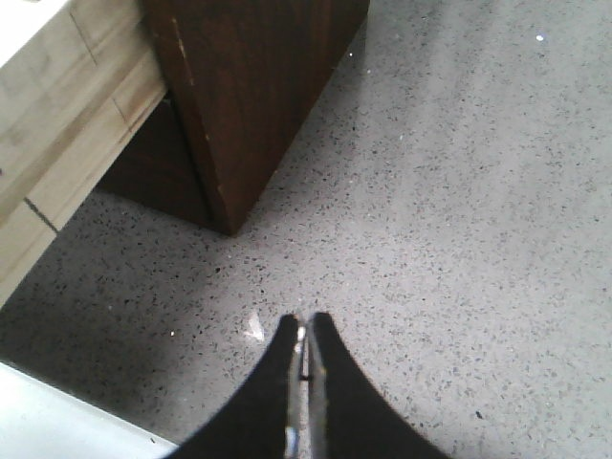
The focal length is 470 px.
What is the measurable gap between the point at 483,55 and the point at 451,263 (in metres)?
0.200

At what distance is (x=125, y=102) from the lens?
0.588ft

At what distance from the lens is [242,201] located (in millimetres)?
285

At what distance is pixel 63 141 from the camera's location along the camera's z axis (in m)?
0.157

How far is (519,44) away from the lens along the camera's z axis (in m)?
0.396

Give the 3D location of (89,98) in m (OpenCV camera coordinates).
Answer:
(-0.075, -0.041, 0.161)

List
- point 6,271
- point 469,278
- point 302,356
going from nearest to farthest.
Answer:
point 302,356 < point 6,271 < point 469,278

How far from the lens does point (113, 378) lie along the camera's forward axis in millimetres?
252

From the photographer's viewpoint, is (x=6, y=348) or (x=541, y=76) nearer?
(x=6, y=348)

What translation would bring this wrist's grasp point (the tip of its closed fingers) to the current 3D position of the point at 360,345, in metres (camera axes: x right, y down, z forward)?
(0.027, 0.038, 0.142)

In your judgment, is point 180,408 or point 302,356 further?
point 180,408

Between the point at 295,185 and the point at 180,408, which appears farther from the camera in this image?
the point at 295,185

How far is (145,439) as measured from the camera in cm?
23.6

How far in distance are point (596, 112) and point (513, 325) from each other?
19.2 cm

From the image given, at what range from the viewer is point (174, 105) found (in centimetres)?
20.4

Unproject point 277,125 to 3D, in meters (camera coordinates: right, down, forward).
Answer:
(-0.020, -0.059, 0.297)

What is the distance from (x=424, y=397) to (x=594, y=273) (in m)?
0.131

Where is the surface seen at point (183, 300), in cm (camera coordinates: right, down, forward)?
(-7.4, 4.8, 27.5)

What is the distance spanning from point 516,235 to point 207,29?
219mm

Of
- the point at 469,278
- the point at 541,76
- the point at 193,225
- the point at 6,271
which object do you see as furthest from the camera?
the point at 541,76

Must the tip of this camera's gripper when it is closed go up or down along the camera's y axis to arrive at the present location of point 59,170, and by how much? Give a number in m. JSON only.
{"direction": "up", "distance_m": 0.048}

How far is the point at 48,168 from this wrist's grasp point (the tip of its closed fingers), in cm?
10.6

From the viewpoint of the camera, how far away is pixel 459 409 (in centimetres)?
24.1

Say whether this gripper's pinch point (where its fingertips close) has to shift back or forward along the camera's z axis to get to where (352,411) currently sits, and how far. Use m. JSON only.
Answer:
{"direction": "back", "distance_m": 0.043}

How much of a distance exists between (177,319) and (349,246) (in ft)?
0.365

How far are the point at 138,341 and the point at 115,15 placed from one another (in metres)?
0.174

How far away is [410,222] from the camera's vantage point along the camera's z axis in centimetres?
30.2
